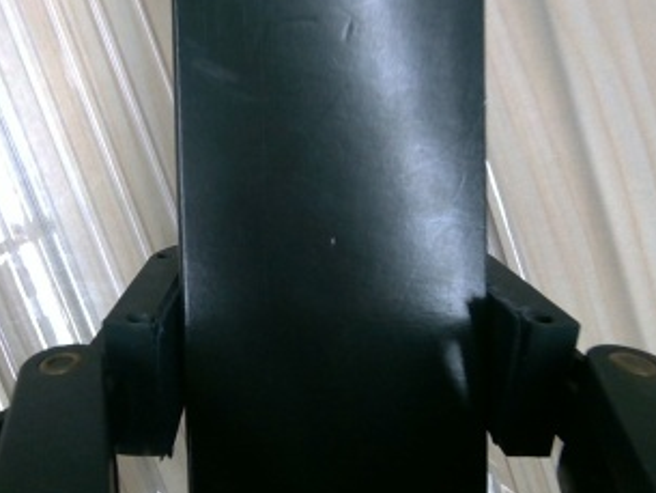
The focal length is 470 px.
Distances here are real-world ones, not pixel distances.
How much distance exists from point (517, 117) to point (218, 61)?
10.3 cm

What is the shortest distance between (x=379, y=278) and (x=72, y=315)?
8.9cm

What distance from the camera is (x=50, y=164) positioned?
0.377 ft

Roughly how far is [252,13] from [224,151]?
0.022 m

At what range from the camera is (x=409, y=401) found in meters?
0.075

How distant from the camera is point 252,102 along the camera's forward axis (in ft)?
0.239

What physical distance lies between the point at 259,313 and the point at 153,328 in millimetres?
16

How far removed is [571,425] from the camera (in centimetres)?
7.3

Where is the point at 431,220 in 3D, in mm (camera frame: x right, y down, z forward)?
(16, -4, 76)

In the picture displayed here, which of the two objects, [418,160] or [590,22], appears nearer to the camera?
[418,160]

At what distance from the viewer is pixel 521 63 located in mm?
144

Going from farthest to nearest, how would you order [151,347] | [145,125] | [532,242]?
[532,242] > [145,125] > [151,347]

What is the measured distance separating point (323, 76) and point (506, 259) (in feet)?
0.313

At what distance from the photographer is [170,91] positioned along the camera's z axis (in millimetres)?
121

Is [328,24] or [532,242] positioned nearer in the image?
[328,24]

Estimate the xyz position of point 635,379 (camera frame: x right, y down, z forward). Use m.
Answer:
(0.042, 0.018, 0.069)

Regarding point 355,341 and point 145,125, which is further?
point 145,125

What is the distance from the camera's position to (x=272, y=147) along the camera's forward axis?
0.240ft

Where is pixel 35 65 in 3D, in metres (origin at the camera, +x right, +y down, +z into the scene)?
(-0.076, -0.047, 0.113)

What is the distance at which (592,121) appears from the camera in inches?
5.96

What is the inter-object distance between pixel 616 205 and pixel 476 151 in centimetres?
10.1

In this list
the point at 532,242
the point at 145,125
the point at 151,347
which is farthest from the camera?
the point at 532,242

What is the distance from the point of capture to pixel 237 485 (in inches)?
2.78
